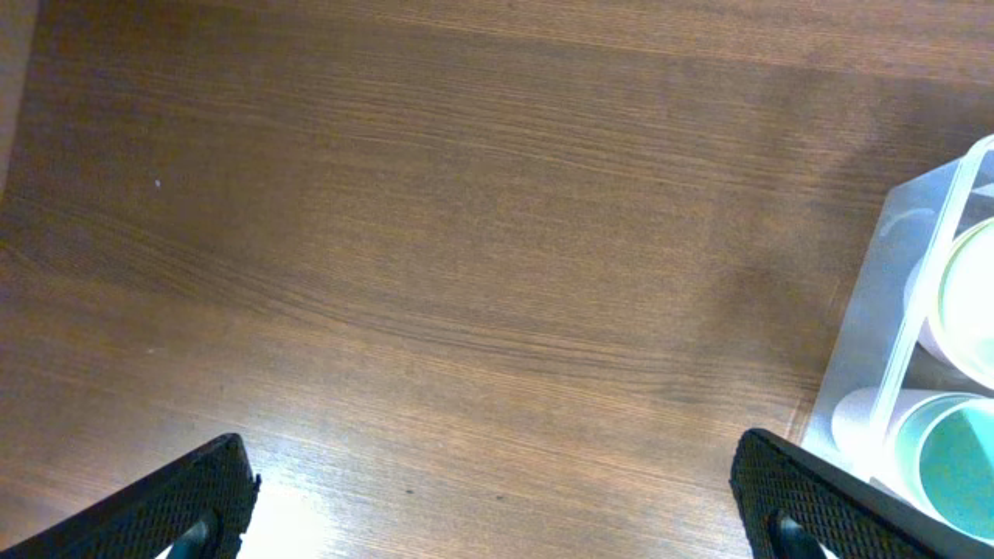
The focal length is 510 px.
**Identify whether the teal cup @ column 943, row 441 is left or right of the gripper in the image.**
Right.

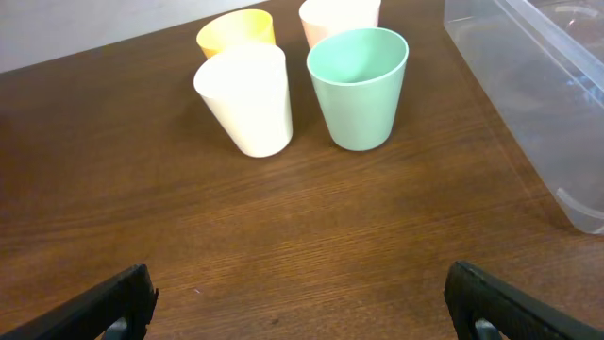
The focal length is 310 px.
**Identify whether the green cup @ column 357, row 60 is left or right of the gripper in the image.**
Right.

